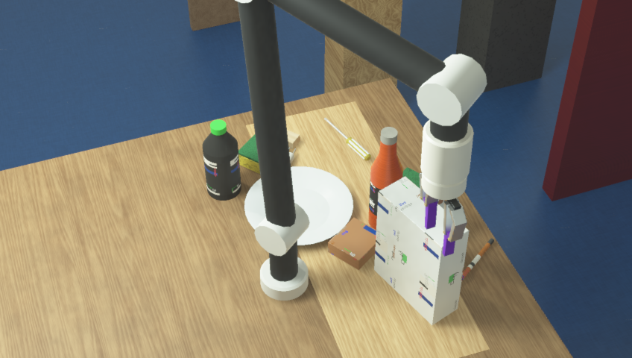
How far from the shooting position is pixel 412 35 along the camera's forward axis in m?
3.915

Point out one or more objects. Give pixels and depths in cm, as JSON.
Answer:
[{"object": "pen", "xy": [477, 258], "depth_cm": 191.8}]

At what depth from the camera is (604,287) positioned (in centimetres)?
304.3

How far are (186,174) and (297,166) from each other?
0.227 metres

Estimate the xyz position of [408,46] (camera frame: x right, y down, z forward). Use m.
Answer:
(0.122, -0.175, 1.362)

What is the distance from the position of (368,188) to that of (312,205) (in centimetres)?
12.3

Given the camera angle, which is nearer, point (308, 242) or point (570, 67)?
point (308, 242)

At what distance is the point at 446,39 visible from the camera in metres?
3.895

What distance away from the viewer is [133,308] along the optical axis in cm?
185.0

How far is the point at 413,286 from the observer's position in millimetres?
1812

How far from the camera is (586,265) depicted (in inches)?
122.16

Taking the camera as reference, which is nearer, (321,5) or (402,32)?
(321,5)

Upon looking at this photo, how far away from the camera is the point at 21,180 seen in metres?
2.081

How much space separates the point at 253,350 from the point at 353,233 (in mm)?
306

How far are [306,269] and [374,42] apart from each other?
0.618 m

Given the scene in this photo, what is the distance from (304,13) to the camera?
54.88 inches

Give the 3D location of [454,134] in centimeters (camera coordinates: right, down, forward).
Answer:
(18.7, -6.0, 138.6)

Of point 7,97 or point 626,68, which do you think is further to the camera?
point 7,97
